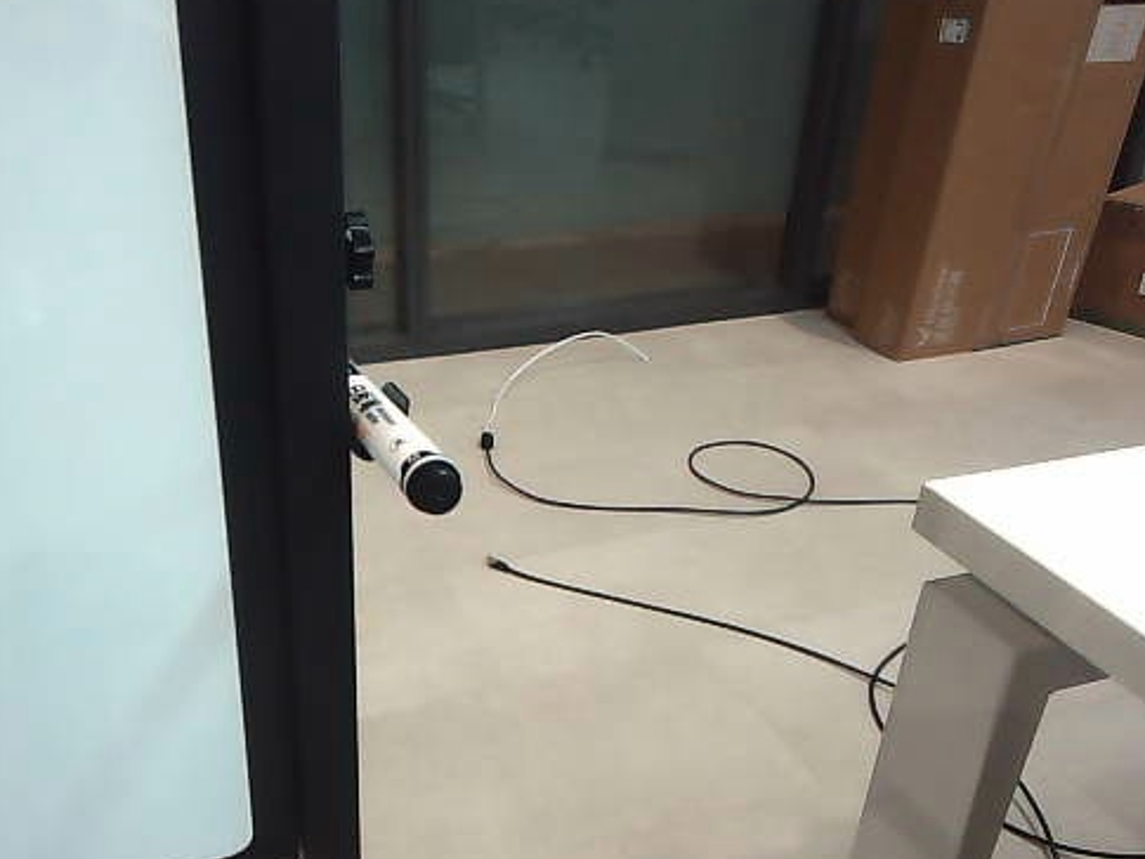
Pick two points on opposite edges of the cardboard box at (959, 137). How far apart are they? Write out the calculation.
Physical span ≈ 62.1 cm
Opposite edges: (862, 117), (1113, 169)
Span in pixels = √((1113 − 862)² + (169 − 117)²) = 256 px
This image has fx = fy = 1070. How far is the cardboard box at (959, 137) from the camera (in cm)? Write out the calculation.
Distance = focal length × physical span / span in pixels = 1070 × 62.1 / 256 = 259.6 cm
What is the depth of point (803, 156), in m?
2.783
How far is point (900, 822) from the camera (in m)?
0.541
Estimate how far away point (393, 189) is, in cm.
239.6
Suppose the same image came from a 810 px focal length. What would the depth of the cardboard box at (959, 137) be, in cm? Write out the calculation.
Distance = focal length × physical span / span in pixels = 810 × 62.1 / 256 = 196.5 cm
